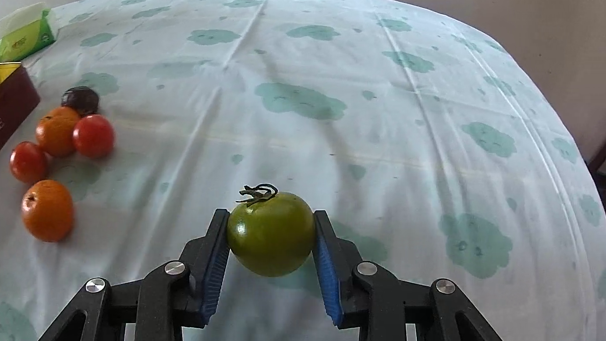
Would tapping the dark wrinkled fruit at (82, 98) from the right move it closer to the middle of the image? no
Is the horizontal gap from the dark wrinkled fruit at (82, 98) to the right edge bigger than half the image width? yes
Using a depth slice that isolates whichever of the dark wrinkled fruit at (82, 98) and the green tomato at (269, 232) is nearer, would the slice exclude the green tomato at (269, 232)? no
